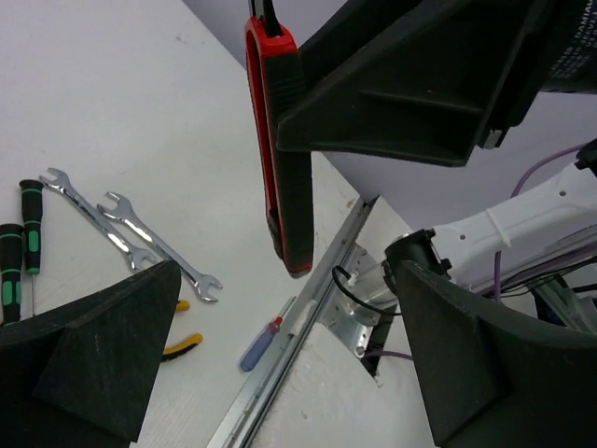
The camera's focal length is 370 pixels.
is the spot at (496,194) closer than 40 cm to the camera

No

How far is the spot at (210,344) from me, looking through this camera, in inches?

Approximately 15.6 in

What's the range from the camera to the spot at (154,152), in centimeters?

Approximately 48.1 cm

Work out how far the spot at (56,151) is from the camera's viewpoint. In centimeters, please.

Approximately 39.5 cm

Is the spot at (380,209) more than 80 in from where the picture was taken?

No

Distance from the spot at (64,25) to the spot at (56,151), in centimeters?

Approximately 22.4 cm

